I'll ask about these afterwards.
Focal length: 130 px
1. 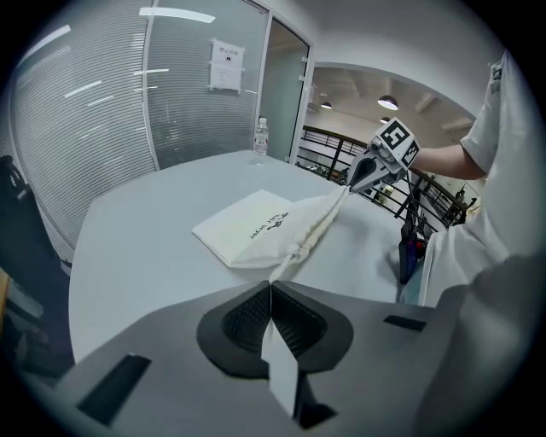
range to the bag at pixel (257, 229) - 281mm
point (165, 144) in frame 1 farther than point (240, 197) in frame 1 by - 402mm
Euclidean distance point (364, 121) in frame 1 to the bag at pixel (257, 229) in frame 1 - 5676mm
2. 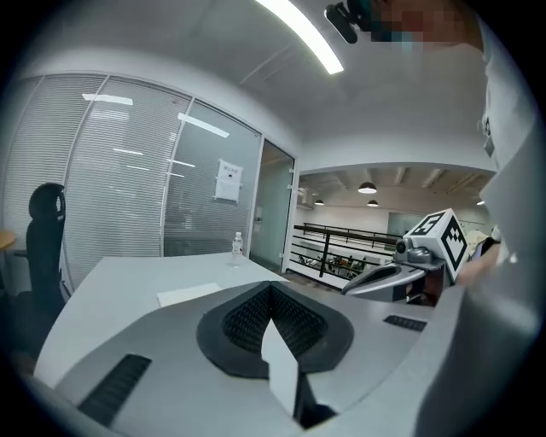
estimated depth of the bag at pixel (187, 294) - 411mm
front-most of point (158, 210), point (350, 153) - Point (158, 210)
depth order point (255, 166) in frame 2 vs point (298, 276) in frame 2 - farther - Point (298, 276) in frame 2
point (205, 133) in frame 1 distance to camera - 982mm
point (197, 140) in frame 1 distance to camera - 971mm
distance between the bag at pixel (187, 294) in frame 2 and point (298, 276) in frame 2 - 2253mm
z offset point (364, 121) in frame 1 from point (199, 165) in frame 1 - 2706mm
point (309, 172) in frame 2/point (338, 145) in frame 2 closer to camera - Point (338, 145) in frame 2
